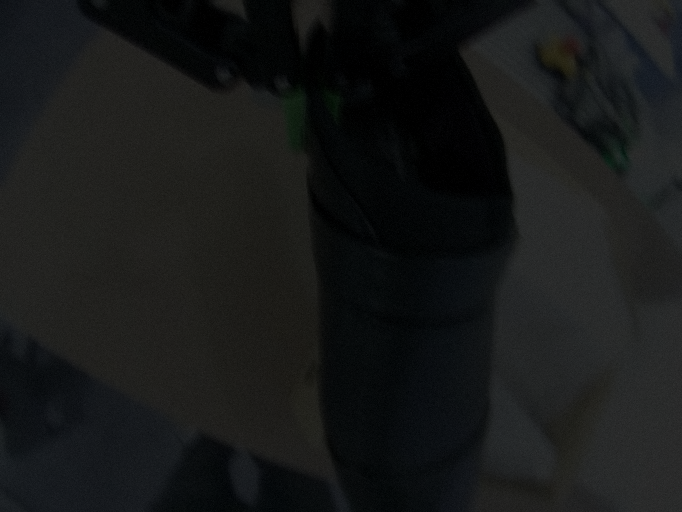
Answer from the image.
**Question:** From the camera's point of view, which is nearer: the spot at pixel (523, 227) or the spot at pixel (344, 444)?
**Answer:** The spot at pixel (344, 444)

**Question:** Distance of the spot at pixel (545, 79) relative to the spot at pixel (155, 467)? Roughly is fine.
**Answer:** About 1614 mm

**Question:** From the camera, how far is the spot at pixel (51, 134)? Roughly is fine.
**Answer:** About 329 mm

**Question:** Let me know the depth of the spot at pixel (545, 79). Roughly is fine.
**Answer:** About 707 mm

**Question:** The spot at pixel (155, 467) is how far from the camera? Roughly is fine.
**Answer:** About 1073 mm

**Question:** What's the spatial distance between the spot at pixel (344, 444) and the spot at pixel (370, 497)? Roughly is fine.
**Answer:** About 29 mm

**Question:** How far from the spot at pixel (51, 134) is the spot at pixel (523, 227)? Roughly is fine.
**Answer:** About 532 mm

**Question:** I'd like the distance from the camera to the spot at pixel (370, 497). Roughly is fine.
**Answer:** About 132 mm

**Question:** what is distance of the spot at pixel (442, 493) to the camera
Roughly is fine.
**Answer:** About 132 mm

